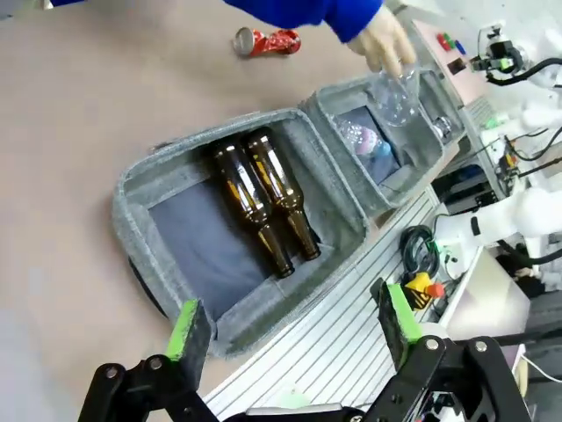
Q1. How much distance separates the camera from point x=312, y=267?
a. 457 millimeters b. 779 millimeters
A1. a

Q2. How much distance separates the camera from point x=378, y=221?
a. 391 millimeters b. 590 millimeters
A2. b

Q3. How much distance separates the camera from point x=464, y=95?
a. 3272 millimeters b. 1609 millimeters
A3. b

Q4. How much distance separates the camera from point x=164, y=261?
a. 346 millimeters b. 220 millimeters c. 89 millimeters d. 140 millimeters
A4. a

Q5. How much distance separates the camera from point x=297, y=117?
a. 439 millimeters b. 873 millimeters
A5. a

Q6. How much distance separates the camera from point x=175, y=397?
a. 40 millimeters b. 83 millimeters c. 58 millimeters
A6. b

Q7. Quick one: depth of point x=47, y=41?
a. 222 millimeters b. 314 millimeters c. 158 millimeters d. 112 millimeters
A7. b

